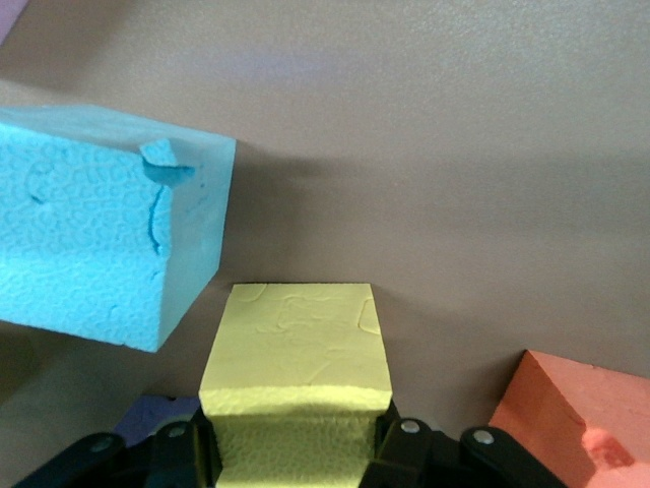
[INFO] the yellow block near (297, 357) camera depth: 12.9 cm
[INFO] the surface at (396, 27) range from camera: 13.9 cm
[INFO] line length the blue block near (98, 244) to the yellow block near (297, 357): 6.8 cm
